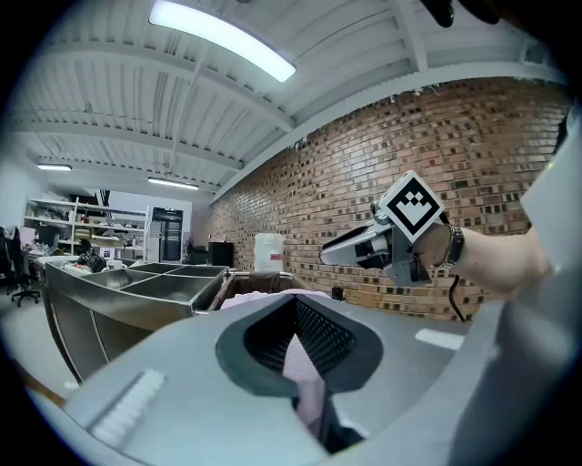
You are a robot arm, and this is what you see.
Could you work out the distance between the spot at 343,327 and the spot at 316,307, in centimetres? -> Roughly 3cm
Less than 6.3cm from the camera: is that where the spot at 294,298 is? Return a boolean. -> False
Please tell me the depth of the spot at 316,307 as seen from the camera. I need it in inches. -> Roughly 3in
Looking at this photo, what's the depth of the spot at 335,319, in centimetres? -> Roughly 6cm
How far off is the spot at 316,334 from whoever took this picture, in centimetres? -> Roughly 8cm
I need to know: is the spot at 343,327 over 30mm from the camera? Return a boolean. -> True
